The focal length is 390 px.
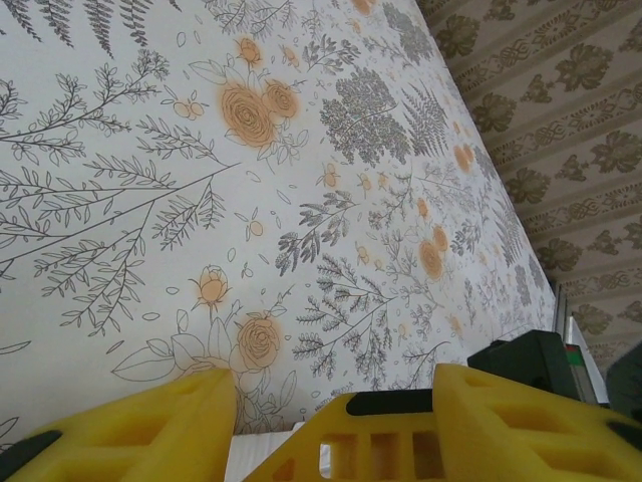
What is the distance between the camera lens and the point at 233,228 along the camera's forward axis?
0.22 meters

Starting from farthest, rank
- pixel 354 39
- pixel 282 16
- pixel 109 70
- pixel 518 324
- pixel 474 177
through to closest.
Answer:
pixel 474 177 → pixel 518 324 → pixel 354 39 → pixel 282 16 → pixel 109 70

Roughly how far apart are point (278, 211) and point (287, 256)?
29mm

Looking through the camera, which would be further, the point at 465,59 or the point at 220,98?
the point at 465,59

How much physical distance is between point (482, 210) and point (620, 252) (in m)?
0.31

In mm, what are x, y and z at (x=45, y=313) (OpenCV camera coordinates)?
(-103, 27, 143)

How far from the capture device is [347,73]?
368 mm

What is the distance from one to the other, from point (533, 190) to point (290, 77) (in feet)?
1.78

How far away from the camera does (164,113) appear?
207mm

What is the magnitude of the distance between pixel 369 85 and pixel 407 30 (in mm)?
201

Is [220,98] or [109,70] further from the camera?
[220,98]

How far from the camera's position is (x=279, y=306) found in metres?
0.23

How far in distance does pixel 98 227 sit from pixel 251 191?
91 millimetres

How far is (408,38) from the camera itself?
525 mm

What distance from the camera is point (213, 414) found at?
0.260ft

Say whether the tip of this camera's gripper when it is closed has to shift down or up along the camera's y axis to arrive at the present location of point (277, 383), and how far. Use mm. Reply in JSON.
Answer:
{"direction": "down", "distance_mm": 41}

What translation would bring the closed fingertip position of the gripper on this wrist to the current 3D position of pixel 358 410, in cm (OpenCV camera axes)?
(0.8, 1.2, 1.4)

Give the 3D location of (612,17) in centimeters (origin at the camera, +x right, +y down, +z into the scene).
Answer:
(39.9, -31.0, 53.7)

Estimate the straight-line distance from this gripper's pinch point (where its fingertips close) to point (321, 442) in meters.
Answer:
0.02

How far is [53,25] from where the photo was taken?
0.18m

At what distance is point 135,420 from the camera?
0.238 ft

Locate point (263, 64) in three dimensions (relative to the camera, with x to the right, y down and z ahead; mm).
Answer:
(-44, -127, 281)

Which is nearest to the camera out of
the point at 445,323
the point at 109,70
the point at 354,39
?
the point at 109,70

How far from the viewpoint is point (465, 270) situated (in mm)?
432

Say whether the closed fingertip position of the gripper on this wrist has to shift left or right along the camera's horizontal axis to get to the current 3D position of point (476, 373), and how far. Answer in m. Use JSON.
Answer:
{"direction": "right", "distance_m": 0.031}

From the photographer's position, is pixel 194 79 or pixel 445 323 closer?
pixel 194 79

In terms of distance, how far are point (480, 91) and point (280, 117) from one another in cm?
51.4
